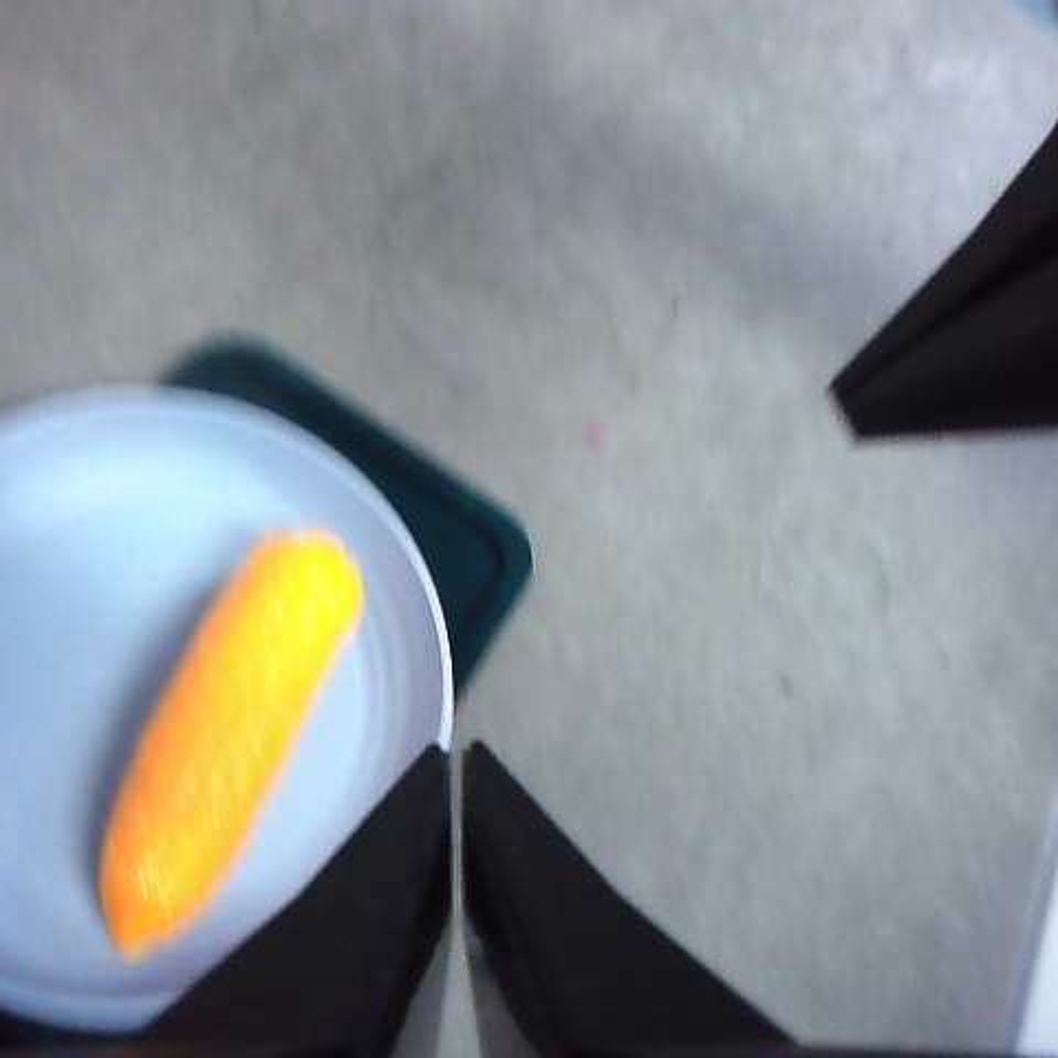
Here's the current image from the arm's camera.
In the robot's view, is the corn narrower than 100 millimetres? Return a boolean.
Answer: true
To get the corn to the horizontal middle of the wrist-camera image, which way does it need to be moved sideways?
Answer: right
